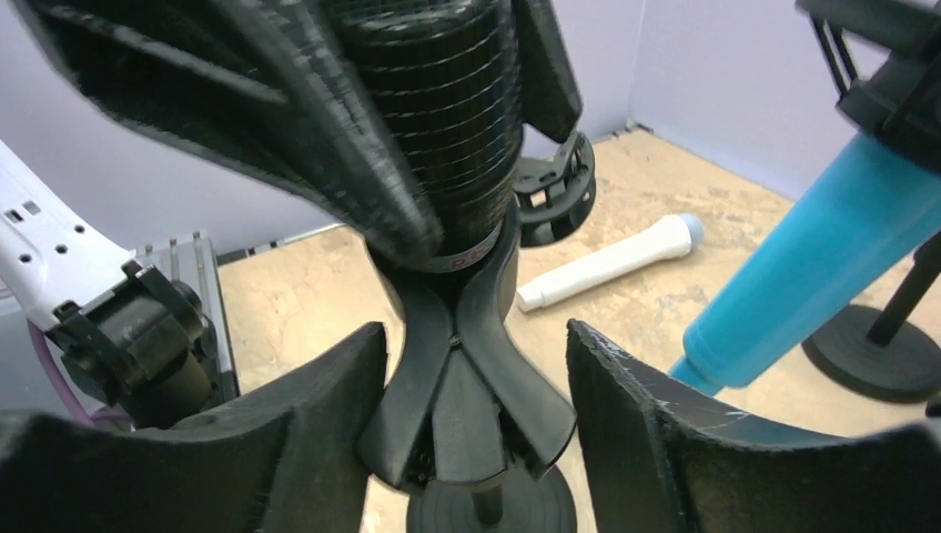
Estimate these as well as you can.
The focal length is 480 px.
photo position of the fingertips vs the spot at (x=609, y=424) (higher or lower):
higher
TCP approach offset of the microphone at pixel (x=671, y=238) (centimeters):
31
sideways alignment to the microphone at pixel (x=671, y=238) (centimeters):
right: 22
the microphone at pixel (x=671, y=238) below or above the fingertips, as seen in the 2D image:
above
